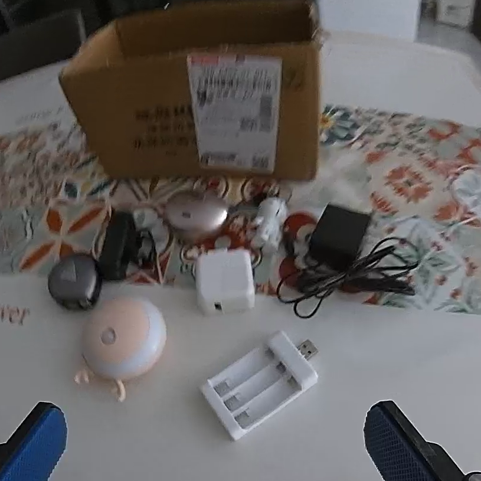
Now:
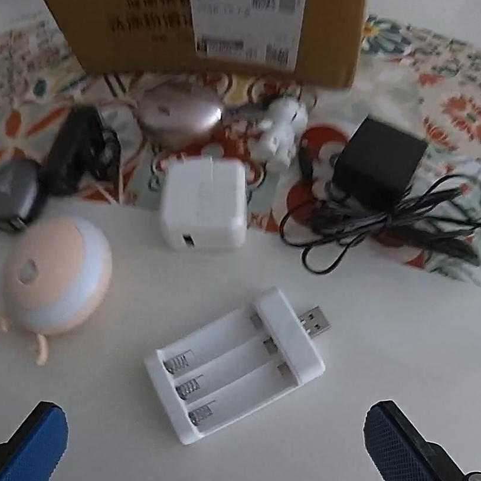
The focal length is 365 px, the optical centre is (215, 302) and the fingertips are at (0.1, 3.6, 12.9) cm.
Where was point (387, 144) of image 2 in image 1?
[343, 223]
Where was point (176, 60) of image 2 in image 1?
[184, 169]
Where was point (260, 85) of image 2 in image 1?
[249, 185]
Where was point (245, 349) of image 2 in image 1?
[265, 372]
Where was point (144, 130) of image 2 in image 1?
[170, 228]
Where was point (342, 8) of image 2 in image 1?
[304, 125]
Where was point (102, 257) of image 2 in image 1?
[160, 323]
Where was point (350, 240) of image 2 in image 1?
[324, 293]
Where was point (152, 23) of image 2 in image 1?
[166, 142]
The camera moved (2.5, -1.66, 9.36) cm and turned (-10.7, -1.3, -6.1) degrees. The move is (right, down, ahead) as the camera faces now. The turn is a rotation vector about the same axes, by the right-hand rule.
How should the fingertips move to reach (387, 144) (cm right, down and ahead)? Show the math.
Same point in image 1: (343, 223)
Lens distortion: too large to triangulate
Depth ≈ 17.5 cm
Right of the camera ≈ 9.7 cm
Down from the camera ≈ -8.9 cm
Offset = (right, down, depth) − fingertips = (9.7, -8.9, 17.5) − (0.1, 3.6, 12.9) = (9.6, -12.5, 4.6) cm
Between the fingers? no
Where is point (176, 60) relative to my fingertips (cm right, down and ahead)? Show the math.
Same point in image 1: (184, 169)
Lens distortion: too large to triangulate
Depth ≈ 23.8 cm
Right of the camera ≈ -3.0 cm
Down from the camera ≈ -18.9 cm
Offset = (right, down, depth) − fingertips = (-3.0, -18.9, 23.8) − (0.1, 3.6, 12.9) = (-3.1, -22.5, 10.9) cm
Between the fingers? no
